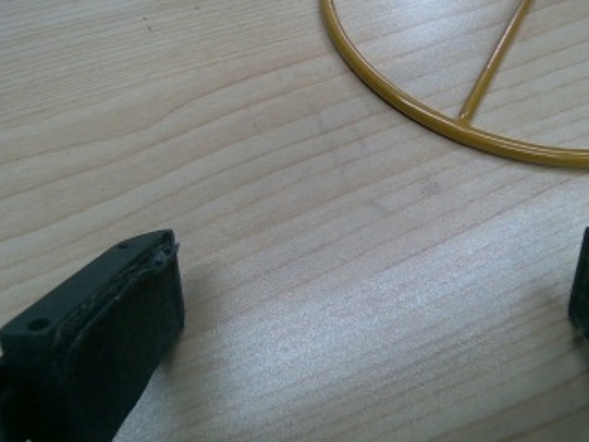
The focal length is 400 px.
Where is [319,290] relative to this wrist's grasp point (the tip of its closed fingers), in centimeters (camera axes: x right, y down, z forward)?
(-1.2, 1.6, 2.5)

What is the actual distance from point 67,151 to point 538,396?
0.196 meters

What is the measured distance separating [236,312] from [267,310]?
0.035 feet

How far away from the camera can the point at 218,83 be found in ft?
0.599

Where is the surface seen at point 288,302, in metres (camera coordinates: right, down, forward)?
(-0.002, 0.028, 0.136)

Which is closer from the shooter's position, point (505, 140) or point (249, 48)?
point (505, 140)

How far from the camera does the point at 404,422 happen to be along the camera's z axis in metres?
0.117

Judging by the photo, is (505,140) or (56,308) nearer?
(56,308)

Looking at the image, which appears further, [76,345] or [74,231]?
[74,231]

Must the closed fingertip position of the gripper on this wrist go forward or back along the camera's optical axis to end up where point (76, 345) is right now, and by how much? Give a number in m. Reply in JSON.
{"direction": "back", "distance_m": 0.045}

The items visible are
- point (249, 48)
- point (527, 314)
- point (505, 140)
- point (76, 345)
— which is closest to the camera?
point (76, 345)

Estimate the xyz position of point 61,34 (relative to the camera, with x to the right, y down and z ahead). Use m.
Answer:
(-0.114, -0.092, 0.208)

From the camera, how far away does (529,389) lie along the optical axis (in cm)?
11.6

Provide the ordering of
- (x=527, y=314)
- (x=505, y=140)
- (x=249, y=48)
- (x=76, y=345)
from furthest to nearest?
(x=249, y=48), (x=505, y=140), (x=527, y=314), (x=76, y=345)

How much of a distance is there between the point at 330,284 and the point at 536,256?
7.4 cm

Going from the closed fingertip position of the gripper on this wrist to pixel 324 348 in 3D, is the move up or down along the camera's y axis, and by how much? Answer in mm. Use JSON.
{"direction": "down", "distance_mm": 34}

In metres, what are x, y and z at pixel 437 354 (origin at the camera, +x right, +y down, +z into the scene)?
(0.046, 0.043, 0.123)

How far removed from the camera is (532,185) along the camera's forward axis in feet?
0.476

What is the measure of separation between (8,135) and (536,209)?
0.217 m

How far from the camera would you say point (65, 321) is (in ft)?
0.217

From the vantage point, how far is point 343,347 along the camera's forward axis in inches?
5.04

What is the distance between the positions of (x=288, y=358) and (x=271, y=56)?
0.134m

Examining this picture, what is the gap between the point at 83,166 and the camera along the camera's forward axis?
170 mm

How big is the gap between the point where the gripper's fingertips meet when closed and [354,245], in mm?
31

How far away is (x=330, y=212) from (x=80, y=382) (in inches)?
3.89

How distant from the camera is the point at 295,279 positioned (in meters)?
0.140

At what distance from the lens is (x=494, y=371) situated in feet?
0.392
